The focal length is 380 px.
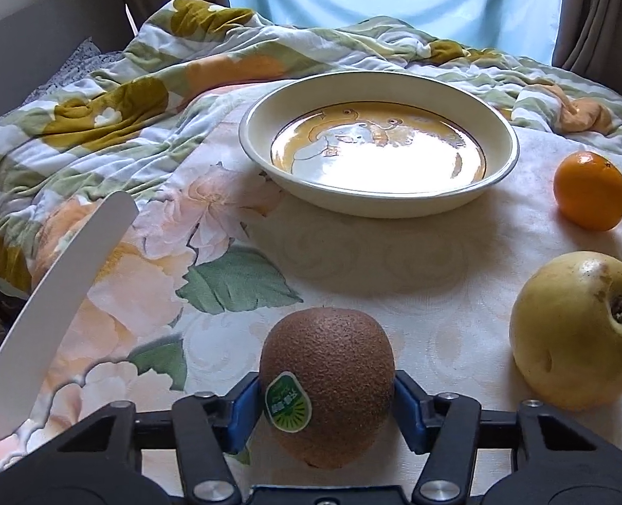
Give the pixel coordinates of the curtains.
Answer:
[609, 1]

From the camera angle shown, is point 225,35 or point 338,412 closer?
point 338,412

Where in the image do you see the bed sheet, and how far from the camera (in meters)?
(430,268), 0.201 meters

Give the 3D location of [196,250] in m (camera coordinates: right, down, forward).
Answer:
(-0.069, -0.002, 0.225)

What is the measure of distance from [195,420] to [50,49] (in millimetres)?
1396

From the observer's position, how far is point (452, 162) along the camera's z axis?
261 mm

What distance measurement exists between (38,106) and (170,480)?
93.6 centimetres

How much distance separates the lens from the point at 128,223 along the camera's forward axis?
23.0cm

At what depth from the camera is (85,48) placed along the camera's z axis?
3.432ft

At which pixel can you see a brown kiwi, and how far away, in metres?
(327, 387), 0.113 metres

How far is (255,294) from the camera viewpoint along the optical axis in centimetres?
19.8

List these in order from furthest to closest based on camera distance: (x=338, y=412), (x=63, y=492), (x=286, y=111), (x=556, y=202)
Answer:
(x=286, y=111), (x=556, y=202), (x=338, y=412), (x=63, y=492)

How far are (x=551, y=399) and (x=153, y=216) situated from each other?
251mm

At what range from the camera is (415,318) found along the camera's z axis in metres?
0.18

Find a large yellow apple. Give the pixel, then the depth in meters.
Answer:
(584, 330), 0.113 meters

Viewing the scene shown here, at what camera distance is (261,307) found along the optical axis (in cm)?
19.2

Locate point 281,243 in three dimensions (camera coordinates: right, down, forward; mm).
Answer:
(-17, -5, 222)

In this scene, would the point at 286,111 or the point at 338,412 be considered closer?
the point at 338,412

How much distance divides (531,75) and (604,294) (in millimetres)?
1017

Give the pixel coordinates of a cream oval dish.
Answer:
(378, 191)

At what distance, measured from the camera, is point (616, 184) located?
0.624 feet

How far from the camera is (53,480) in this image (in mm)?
51
